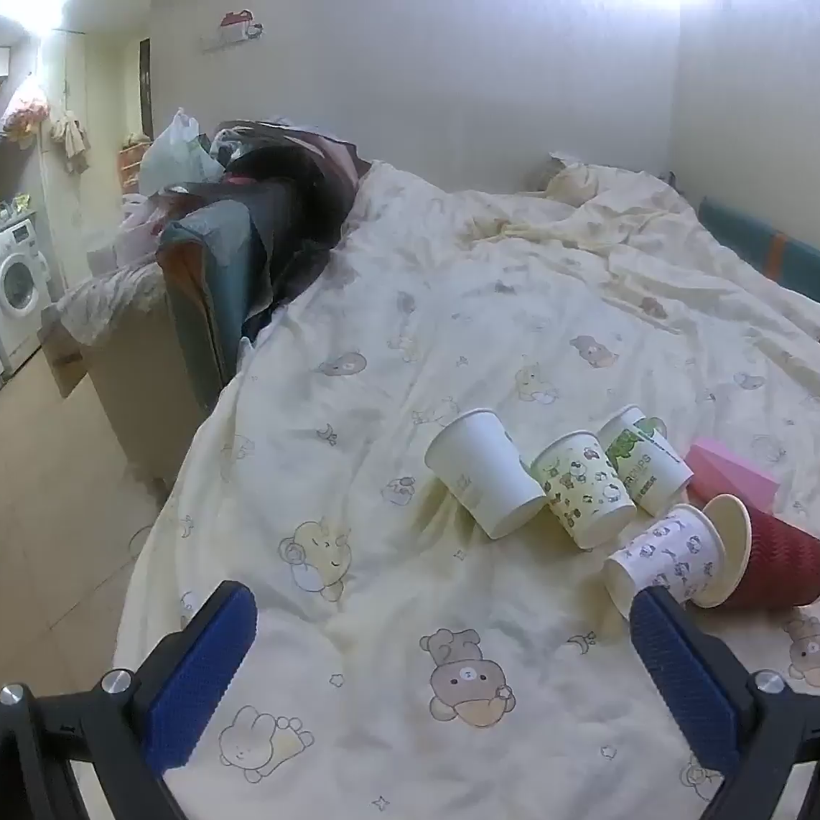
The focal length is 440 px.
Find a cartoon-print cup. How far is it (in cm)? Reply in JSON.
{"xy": [583, 489], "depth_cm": 31.2}
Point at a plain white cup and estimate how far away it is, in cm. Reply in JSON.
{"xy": [486, 474], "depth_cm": 31.8}
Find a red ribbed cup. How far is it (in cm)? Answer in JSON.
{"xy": [780, 564], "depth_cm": 25.0}
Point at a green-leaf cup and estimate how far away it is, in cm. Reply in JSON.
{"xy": [644, 460], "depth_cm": 34.2}
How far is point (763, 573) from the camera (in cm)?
24.8
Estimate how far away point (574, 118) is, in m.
1.264
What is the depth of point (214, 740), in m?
0.181
